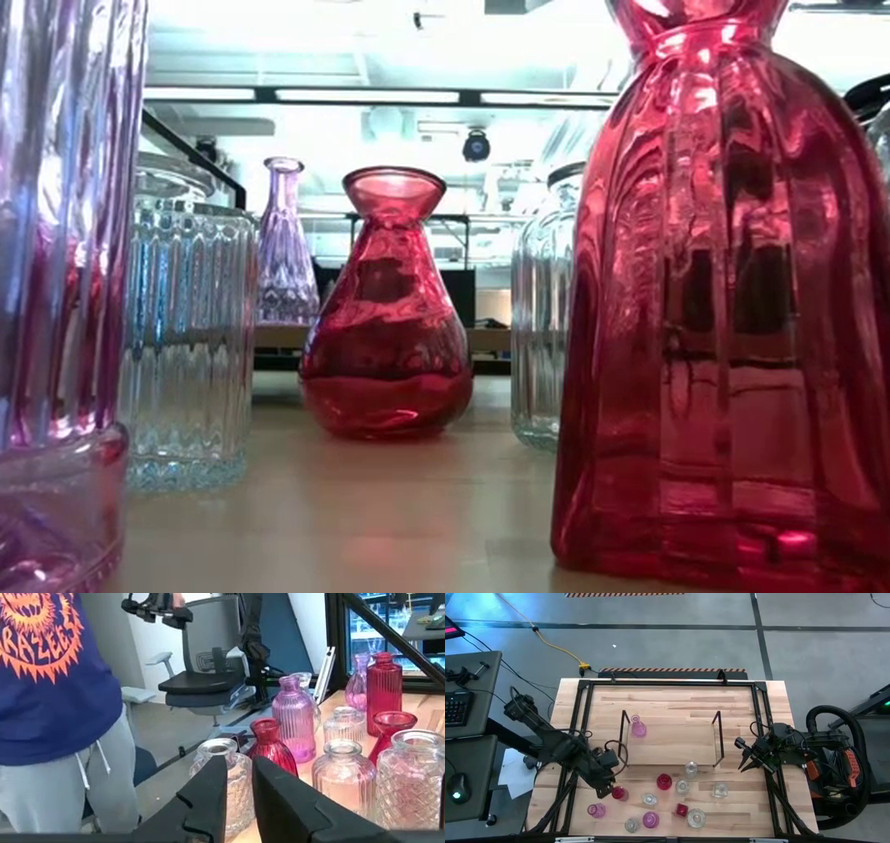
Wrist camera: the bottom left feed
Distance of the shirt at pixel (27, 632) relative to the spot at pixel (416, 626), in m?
~1.161 metres
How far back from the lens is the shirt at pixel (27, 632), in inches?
Looks like 21.9 inches.
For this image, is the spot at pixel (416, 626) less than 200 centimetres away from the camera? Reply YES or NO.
YES
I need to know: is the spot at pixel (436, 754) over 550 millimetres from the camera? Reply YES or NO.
NO
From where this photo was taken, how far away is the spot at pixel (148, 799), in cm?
Roughly 200.1 centimetres.
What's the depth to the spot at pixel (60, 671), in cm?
Roughly 60.6 centimetres.
